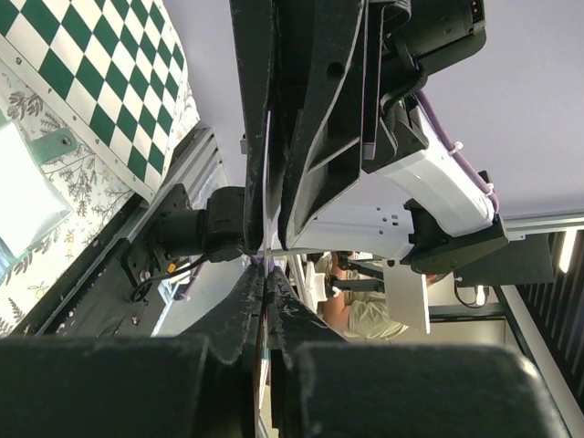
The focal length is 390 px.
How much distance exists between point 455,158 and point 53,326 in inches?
16.30

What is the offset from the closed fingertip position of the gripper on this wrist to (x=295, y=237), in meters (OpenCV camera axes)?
(0.012, -0.012, 0.020)

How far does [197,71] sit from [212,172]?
18.9cm

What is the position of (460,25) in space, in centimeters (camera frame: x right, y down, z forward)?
(10.1, -11.7, 24.1)

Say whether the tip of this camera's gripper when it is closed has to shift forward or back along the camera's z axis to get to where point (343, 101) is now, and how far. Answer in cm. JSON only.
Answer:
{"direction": "forward", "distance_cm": 4.7}

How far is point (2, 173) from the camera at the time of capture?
0.280 m

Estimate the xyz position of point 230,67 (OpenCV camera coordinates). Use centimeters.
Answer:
(-11.3, -27.5, 71.1)

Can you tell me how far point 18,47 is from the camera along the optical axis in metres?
0.333

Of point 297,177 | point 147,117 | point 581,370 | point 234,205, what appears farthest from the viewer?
point 581,370

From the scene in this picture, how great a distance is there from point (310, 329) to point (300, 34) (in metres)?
0.145

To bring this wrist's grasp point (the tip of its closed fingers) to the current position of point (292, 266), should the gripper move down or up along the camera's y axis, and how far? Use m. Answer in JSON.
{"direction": "down", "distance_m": 0.154}

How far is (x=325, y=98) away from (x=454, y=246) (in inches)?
14.21

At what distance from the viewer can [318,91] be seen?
0.558ft

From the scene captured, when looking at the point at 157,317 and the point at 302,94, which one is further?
the point at 157,317

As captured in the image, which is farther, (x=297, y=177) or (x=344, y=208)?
(x=344, y=208)

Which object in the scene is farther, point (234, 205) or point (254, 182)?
point (234, 205)

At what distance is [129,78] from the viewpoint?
504mm

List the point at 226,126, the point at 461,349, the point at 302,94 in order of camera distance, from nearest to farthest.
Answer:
the point at 461,349 → the point at 302,94 → the point at 226,126

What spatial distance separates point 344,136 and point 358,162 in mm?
18

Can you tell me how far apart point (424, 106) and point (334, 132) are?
20.6 cm

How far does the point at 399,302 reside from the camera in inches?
46.76

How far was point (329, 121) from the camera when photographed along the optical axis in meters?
0.201

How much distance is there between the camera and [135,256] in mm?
459

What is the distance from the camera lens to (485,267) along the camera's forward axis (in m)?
0.967

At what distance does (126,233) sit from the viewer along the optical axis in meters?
0.461

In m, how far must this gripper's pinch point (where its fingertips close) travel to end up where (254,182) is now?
0.040

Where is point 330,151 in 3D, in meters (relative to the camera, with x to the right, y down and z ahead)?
(0.018, -0.033, 0.192)
